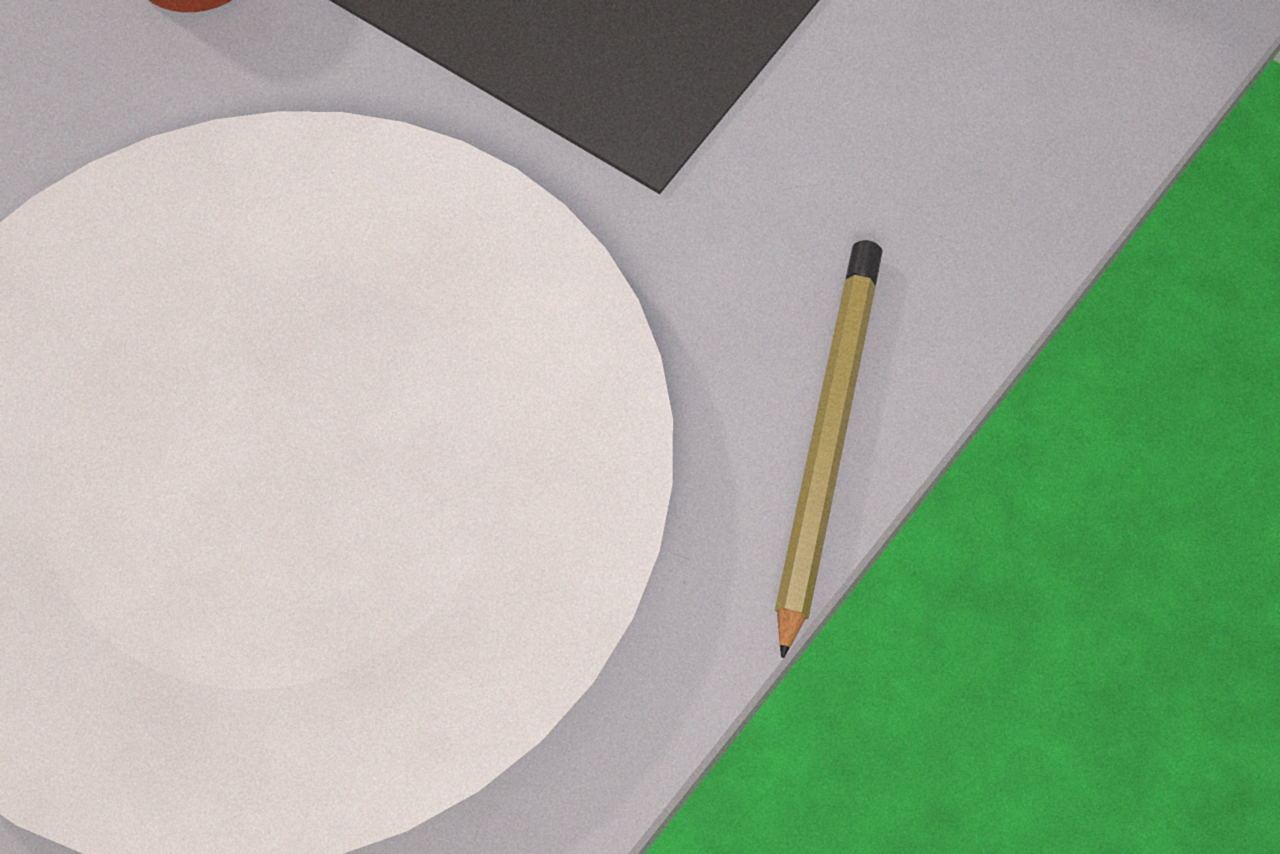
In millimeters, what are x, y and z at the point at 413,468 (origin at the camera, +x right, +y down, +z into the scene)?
(-73, 13, 437)

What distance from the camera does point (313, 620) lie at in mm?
416

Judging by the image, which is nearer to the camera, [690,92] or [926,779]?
[690,92]

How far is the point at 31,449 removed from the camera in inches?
17.20

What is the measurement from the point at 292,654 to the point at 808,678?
980 millimetres

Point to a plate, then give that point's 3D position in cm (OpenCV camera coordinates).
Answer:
(307, 484), at (-10.6, 1.8, 43.4)

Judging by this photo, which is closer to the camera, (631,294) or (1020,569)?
(631,294)

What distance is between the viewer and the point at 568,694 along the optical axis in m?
0.392

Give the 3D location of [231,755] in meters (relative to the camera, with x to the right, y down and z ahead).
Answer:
(-0.118, 0.095, 0.393)

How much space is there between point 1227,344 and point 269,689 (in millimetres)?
1331

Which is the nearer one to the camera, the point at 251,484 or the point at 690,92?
the point at 251,484

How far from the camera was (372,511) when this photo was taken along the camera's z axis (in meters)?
0.431

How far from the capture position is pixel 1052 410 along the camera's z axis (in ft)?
4.779

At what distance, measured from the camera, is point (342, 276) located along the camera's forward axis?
46.6 centimetres

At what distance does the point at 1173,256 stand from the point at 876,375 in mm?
1213

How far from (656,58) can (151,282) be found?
198 millimetres

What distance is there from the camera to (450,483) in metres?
0.435

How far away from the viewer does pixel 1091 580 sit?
1.379m
